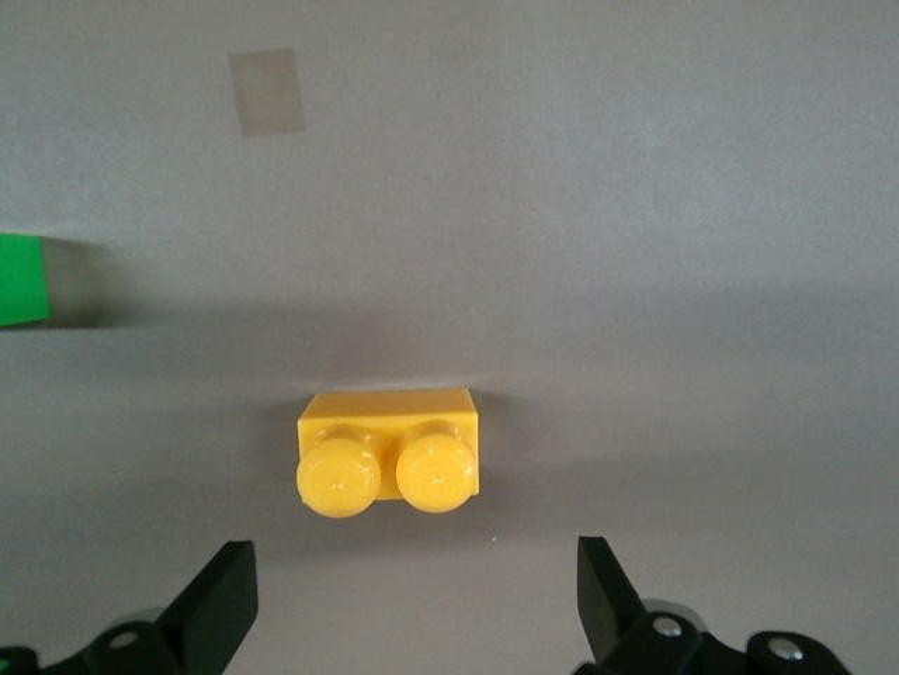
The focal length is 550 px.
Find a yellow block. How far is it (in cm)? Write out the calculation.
Location: (372, 446)
Opposite edges: (300, 455), (478, 450)
Size in the image = √((478 - 300)² + (455 - 450)²) = 178 px
Actual size ≈ 5.9 cm
Distance from the camera = focal length · actual size / size in the image = 550 · 5.9 / 178 = 18.2 cm
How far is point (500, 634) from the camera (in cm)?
24.4
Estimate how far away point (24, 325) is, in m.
0.206
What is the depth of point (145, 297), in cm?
20.9
